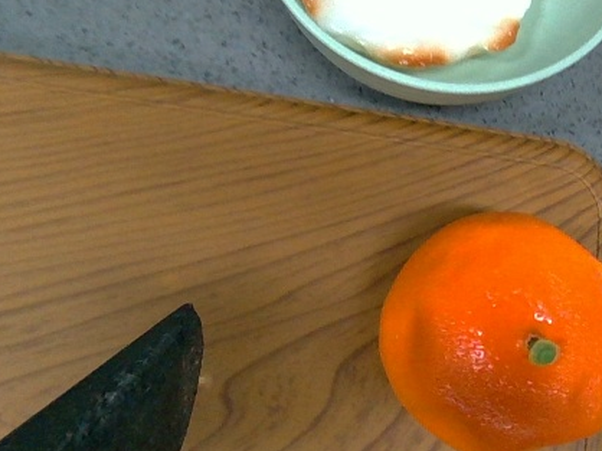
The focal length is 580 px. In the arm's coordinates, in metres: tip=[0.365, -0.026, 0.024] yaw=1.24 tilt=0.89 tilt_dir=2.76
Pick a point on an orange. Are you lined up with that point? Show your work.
Orange: pixel (503, 335)
Going straight down, the gripper lands at: (401, 371)
Error right in the image ≈ 0.026 m
Error up in the image ≈ 0.008 m
Image right, in the arm's axes = (cos(yaw), sin(yaw)) = (cos(1.24), sin(1.24)) = (0.325, 0.946)
Image up, in the arm's axes = (-sin(yaw), cos(yaw)) = (-0.946, 0.325)
Move = error right × image right + error up × image up = 0.026 × (0.325, 0.946) + 0.008 × (-0.946, 0.325) = (0.001, 0.027) m
Goal = tip + move = (0.365, -0.026) + (0.001, 0.027) = (0.366, 0.001) m
Length of the move = √(0.001² + 0.027²) = 0.027 m
Lined up (within 0.02 m)? 0.027 ≥ 0.02, so no
